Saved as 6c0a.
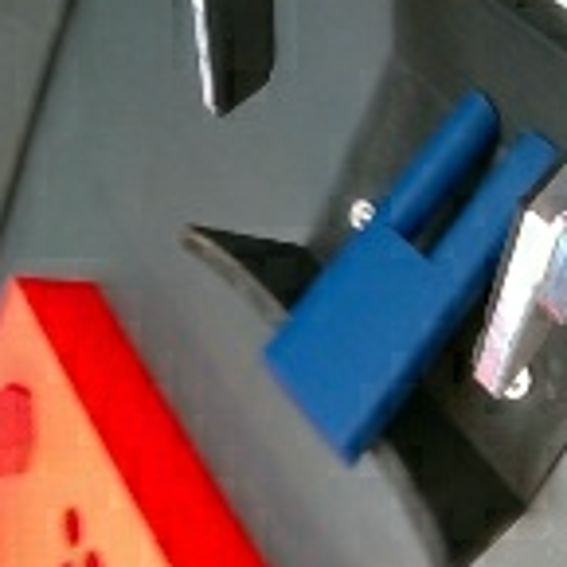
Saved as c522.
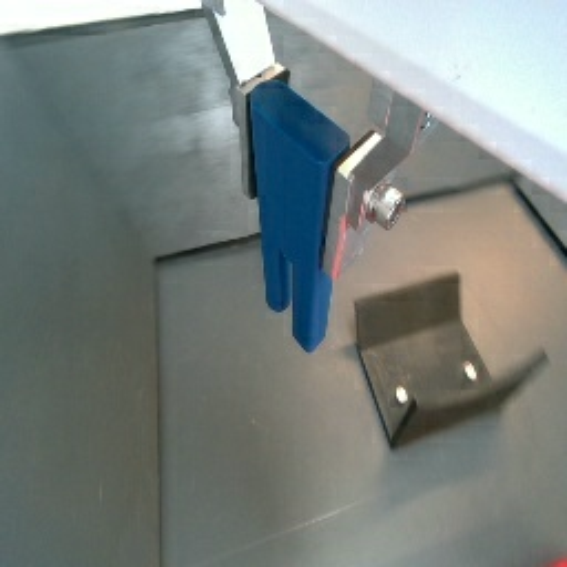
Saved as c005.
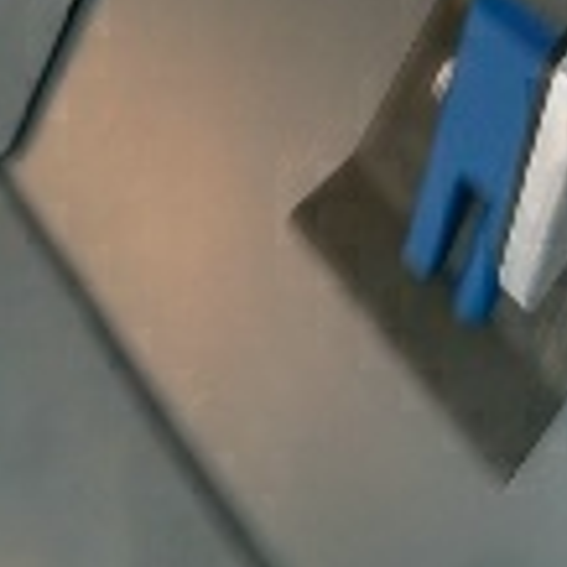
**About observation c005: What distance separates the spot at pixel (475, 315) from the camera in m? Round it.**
0.32m

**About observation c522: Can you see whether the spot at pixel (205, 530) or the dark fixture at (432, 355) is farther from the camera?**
the dark fixture at (432, 355)

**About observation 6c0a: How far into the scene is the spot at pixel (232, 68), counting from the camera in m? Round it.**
0.15m

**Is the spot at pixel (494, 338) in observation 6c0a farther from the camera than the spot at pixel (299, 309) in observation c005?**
nope

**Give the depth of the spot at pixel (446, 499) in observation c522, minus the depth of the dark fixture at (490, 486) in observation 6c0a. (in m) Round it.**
0.10m

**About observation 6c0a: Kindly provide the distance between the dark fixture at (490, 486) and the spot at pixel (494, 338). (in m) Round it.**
0.09m

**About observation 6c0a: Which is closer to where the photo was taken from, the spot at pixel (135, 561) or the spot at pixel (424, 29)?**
the spot at pixel (424, 29)

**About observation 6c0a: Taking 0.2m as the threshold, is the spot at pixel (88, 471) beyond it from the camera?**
yep

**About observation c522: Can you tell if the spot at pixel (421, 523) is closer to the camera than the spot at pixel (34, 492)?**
nope

